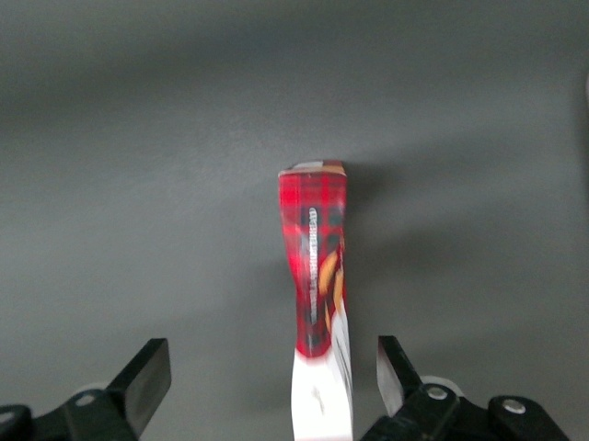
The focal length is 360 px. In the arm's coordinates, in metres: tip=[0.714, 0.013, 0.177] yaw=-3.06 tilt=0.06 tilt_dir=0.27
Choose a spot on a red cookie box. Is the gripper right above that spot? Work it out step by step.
Red cookie box: pixel (318, 275)
Going straight down, the gripper lands at: (293, 250)
Error right in the picture: about 0.022 m
Error up in the picture: about 0.010 m, ignoring height (the point only appears below the landing spot because of the viewpoint)
Picture right, in the arm's axes = (cos(yaw), sin(yaw)) = (cos(-3.06), sin(-3.06)) = (-0.997, -0.082)
Picture up, in the arm's axes = (-sin(yaw), cos(yaw)) = (0.082, -0.997)
Move = error right * picture right + error up * picture up = 0.022 * (-0.997, -0.082) + 0.010 * (0.082, -0.997) = (-0.021, -0.012) m
Goal = tip + move = (0.714, 0.013) + (-0.021, -0.012) = (0.693, 0.001) m
Length of the move = sqrt((-0.021)^2 + (-0.012)^2) = 0.024 m
Lined up (within 0.02 m)? 0.024 >= 0.02, so no
